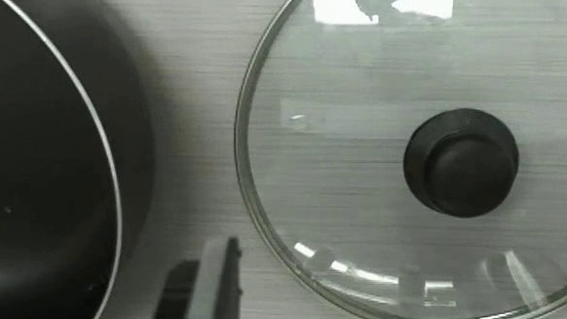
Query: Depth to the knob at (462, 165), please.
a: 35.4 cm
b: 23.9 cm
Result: a
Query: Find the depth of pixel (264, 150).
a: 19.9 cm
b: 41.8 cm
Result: b
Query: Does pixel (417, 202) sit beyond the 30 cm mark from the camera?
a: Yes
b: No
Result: a
